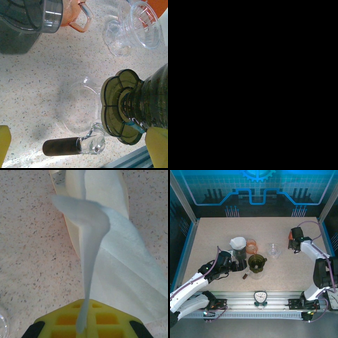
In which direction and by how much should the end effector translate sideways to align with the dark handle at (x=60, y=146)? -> About 2.2 cm left.
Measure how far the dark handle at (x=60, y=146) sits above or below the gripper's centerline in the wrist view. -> Looks like 7.9 cm down.
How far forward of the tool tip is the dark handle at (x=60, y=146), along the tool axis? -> Around 5.2 cm to go.
